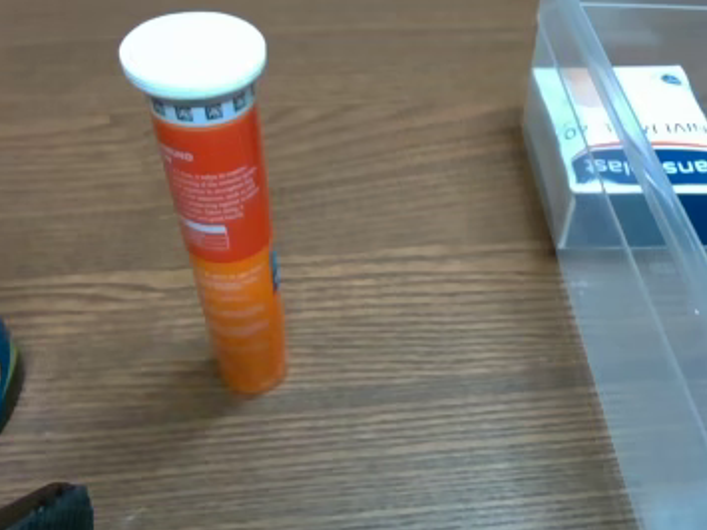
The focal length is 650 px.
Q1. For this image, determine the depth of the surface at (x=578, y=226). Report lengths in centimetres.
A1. About 26.3 cm

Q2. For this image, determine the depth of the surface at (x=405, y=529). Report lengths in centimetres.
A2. About 21.4 cm

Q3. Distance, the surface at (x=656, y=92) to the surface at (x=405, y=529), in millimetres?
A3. About 238 mm

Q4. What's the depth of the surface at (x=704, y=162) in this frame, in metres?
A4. About 0.274 m

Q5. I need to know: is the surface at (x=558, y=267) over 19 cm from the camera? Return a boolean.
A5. True

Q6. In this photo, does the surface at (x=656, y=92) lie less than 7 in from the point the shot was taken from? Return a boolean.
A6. False

